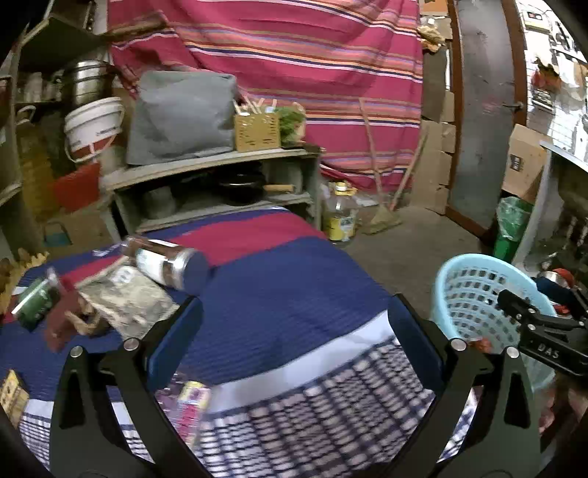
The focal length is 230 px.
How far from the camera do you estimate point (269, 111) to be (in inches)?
28.79

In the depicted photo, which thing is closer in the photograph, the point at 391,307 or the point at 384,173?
the point at 391,307

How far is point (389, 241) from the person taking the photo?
123.5cm

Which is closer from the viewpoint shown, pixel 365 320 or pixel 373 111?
pixel 365 320

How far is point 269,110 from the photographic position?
28.84 inches

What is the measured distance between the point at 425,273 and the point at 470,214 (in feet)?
2.427

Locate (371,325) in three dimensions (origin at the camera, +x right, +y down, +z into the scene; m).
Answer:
(0.079, 0.093, 0.209)

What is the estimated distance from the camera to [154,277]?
25.1 centimetres

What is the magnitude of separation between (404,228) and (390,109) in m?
0.782

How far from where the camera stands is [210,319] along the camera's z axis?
0.229 metres

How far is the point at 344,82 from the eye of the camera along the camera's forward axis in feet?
3.414

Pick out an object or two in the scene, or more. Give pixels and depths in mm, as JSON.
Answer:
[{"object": "wrapper", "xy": [127, 302], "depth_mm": 214}]

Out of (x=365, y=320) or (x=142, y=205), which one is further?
(x=142, y=205)

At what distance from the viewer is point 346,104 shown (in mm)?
1139

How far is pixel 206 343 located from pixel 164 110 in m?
0.763

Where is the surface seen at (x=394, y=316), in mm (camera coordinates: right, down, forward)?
(49, 40, 98)

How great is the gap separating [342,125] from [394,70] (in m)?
0.571

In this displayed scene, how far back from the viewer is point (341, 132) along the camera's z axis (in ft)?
3.939
